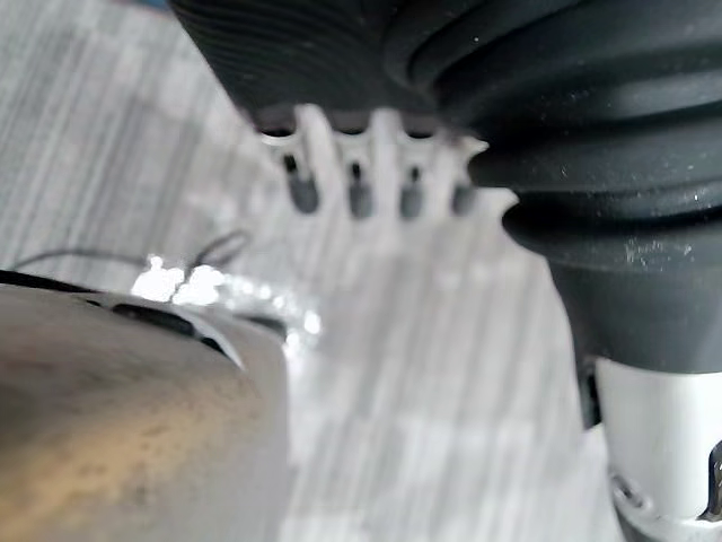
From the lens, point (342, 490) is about 0.56 m away.
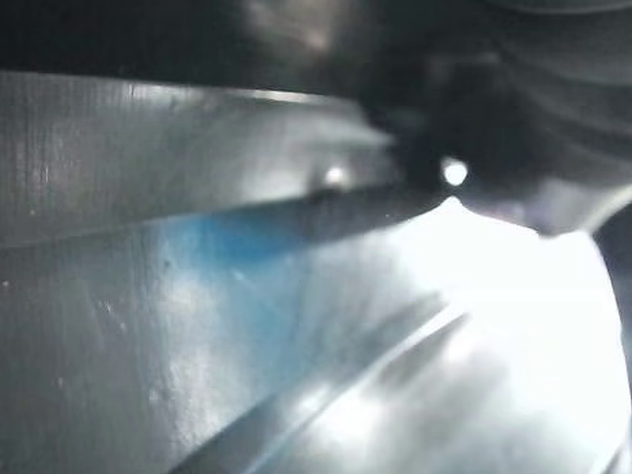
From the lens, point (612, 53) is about 0.07 m away.
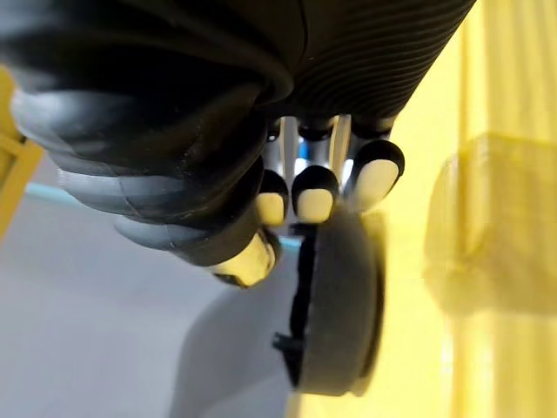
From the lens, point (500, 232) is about 0.14 m away.
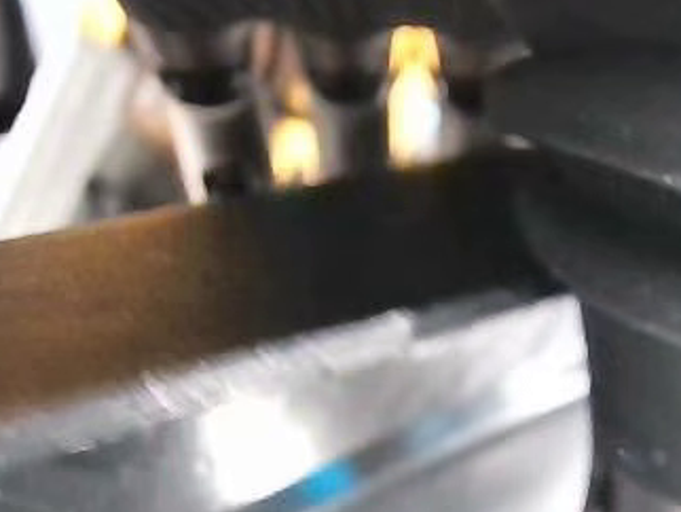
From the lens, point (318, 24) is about 0.09 m away.
